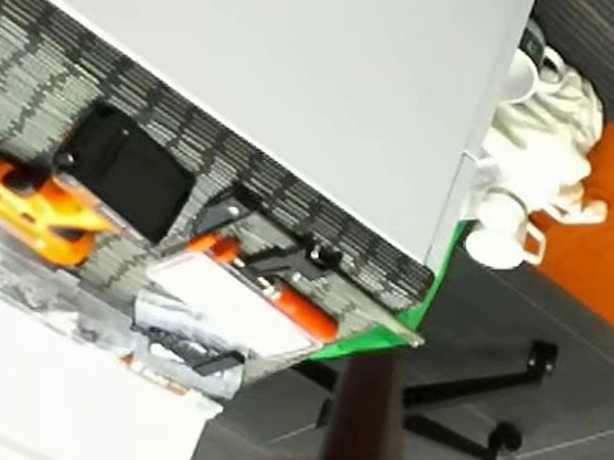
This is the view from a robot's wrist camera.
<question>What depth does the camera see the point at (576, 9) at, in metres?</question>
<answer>Somewhere near 1.397 m.</answer>
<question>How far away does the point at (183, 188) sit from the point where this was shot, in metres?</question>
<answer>Estimated at 1.003 m.</answer>
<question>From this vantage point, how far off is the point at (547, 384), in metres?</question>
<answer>2.085 m from the camera.</answer>
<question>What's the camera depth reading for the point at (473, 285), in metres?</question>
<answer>1.898 m.</answer>
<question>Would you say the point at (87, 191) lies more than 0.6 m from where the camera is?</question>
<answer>yep</answer>
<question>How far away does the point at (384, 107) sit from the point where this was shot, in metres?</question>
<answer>The camera is 1.083 m from the point at (384, 107).</answer>
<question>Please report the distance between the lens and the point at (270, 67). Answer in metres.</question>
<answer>The depth is 1.031 m.</answer>
